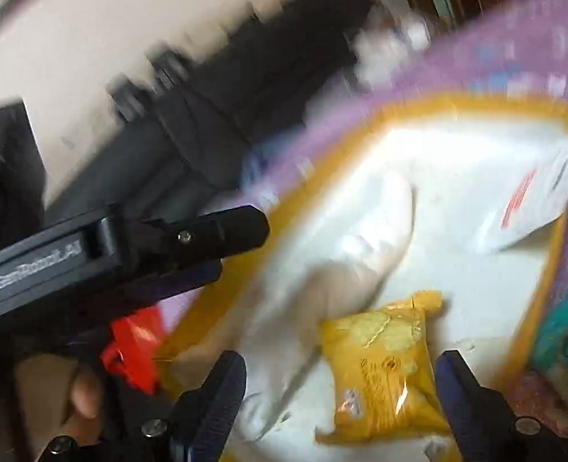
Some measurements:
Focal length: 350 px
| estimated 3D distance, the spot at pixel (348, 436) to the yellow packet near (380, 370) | 36 mm |
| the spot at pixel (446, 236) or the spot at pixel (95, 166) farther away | The spot at pixel (95, 166) |
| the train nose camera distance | Train nose not found |
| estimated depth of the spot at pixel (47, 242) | 93 mm |
